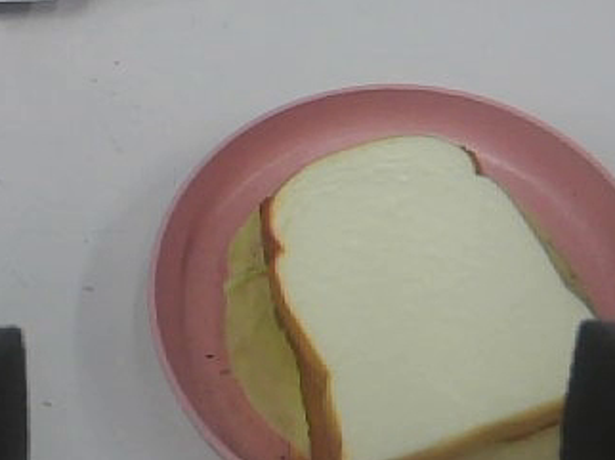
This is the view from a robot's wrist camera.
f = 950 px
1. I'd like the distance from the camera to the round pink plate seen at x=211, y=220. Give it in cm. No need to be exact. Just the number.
43
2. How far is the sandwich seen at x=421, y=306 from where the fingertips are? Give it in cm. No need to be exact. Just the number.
24
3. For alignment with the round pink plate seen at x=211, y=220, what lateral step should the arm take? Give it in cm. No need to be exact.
left 3
